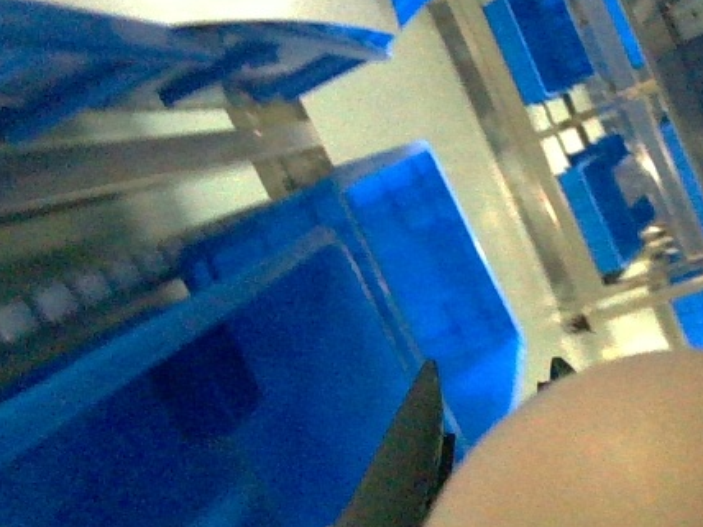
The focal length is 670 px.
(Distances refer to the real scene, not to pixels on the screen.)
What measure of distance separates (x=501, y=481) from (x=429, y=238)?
80.0cm

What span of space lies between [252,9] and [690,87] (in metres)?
0.594

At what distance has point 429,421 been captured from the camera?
0.089m

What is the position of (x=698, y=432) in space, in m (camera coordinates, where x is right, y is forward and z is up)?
(0.036, 0.065, -0.018)

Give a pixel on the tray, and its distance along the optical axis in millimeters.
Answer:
(444, 268), 866 millimeters

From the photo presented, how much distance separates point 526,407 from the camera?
8.0cm

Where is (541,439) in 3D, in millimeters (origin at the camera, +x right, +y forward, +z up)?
(22, 74, -20)

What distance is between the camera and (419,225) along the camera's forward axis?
2.830ft

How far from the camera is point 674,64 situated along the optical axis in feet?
2.501

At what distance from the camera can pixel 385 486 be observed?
80mm

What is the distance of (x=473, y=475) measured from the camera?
75mm

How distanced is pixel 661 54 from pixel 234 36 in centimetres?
56.7

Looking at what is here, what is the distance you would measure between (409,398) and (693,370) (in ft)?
0.129

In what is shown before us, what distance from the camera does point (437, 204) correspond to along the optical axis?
0.842m

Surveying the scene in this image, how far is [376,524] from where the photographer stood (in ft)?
0.248
